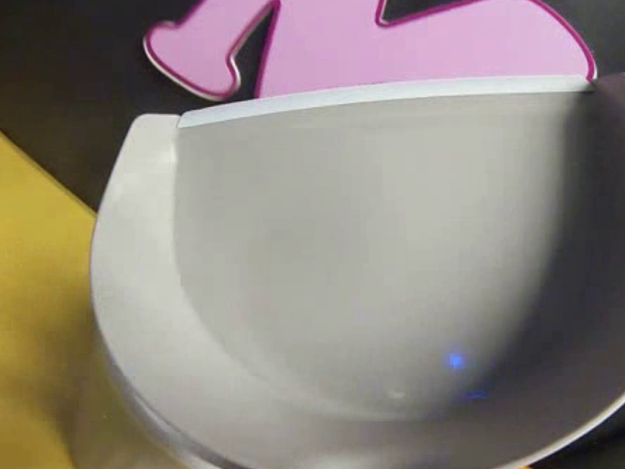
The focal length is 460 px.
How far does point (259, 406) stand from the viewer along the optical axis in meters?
0.135

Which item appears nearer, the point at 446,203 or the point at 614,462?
the point at 446,203

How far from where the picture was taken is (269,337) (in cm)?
15.5

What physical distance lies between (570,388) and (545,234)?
6.2cm

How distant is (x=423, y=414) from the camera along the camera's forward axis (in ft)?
0.432

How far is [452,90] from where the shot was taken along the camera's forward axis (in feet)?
0.518

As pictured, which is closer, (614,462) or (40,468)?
(40,468)

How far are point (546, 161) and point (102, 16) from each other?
505 millimetres

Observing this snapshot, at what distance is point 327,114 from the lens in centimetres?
16.8

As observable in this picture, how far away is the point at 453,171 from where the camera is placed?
0.501 ft

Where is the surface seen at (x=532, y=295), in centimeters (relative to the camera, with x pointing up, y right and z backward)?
(-2.3, 7.4, -13.7)

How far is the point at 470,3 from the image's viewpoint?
33.0 cm

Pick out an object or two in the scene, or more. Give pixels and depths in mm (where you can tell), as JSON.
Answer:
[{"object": "bin", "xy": [123, 455]}, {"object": "empty dustpan", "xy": [399, 272], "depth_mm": 150}]

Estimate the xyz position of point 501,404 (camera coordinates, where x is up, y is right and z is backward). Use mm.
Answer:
(-60, 57, -121)

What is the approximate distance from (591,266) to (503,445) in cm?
7.7

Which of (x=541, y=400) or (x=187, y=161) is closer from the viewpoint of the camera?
(x=541, y=400)

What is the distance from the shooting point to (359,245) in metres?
0.156

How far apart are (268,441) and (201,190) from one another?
0.109m
